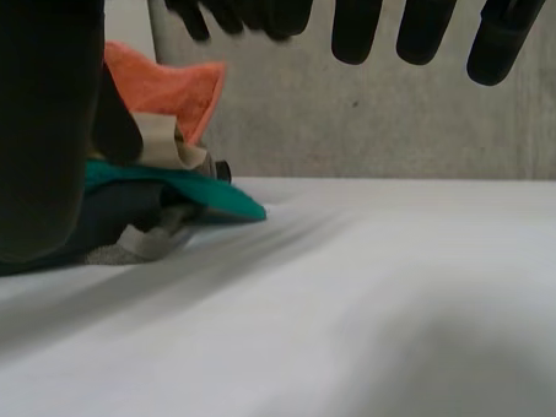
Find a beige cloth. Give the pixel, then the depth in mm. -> 165,137, 373mm
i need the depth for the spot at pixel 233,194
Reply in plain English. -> Roughly 436mm.
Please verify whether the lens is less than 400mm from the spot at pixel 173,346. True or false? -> true
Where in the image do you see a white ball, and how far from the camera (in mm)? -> I can't answer that: there isn't a white ball in the photo.
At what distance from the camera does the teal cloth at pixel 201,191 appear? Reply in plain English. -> About 417mm.
